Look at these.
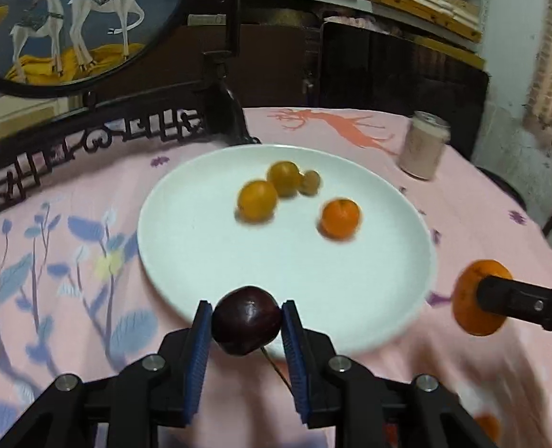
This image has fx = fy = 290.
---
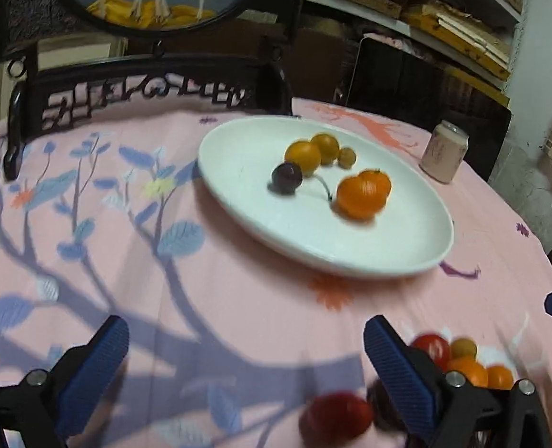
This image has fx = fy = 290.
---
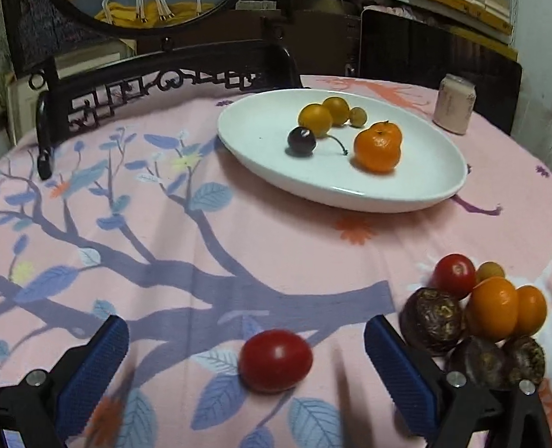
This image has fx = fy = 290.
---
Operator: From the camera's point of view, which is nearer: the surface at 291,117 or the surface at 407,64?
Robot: the surface at 291,117
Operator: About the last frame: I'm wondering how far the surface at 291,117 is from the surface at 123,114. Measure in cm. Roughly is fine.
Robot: about 24 cm
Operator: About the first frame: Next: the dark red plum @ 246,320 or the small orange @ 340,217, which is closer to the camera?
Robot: the dark red plum
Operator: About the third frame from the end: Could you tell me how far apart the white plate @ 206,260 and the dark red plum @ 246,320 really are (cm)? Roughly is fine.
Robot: about 13 cm
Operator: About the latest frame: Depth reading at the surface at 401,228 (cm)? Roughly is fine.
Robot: about 21 cm
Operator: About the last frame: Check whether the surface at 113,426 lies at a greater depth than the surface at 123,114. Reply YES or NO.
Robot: NO
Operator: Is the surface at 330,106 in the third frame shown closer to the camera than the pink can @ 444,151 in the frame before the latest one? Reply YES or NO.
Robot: YES
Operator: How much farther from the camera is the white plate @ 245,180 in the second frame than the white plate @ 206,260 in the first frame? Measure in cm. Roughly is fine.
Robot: 4 cm
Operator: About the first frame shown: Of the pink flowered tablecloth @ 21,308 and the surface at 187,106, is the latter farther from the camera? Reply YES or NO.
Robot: YES
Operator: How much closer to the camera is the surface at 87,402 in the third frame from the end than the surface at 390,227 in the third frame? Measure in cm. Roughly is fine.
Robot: 16 cm
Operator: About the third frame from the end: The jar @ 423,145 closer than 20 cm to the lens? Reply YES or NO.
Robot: NO
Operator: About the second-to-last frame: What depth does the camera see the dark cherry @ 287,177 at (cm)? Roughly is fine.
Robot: about 25 cm
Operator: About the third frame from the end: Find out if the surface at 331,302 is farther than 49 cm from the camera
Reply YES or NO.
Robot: NO
